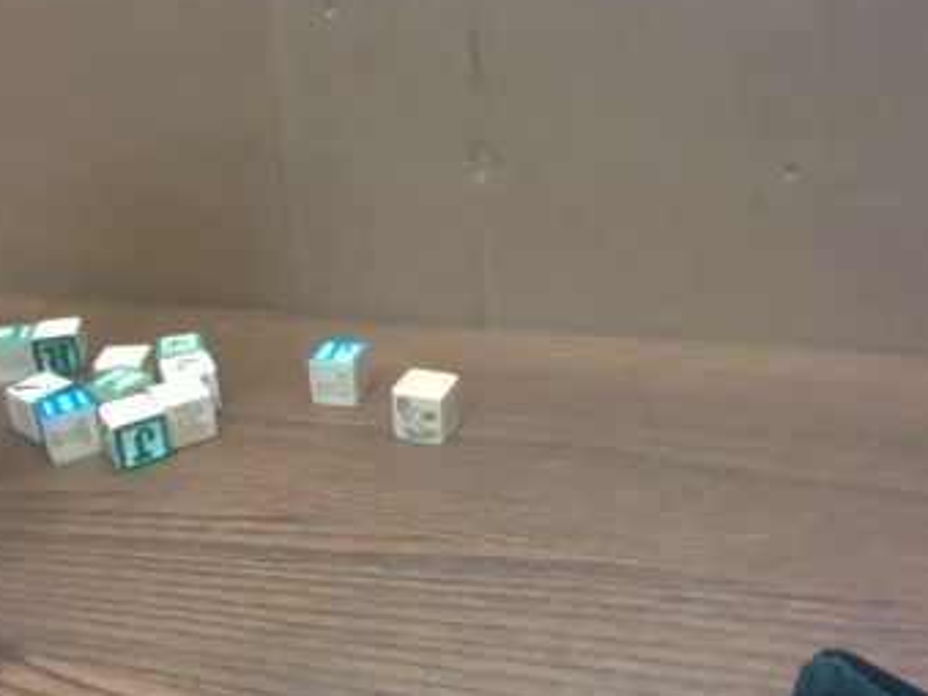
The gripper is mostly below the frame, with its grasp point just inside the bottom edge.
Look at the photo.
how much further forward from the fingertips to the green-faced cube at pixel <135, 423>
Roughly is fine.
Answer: 363 millimeters
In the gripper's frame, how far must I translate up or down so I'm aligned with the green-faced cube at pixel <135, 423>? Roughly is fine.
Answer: down 162 millimeters
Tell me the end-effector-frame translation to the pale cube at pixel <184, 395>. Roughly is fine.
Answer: left 108 millimeters, down 157 millimeters, forward 387 millimeters
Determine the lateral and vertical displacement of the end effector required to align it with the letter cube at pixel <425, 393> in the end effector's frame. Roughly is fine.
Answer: right 30 millimeters, down 147 millimeters
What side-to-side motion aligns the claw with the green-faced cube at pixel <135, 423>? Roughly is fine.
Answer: left 131 millimeters
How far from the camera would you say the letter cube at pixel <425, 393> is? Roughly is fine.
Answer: 494 millimeters
